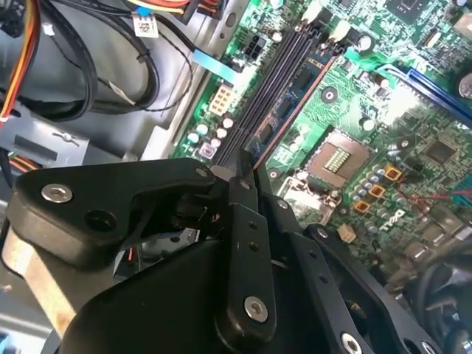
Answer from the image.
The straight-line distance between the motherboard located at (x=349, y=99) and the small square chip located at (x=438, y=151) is 9 centimetres.
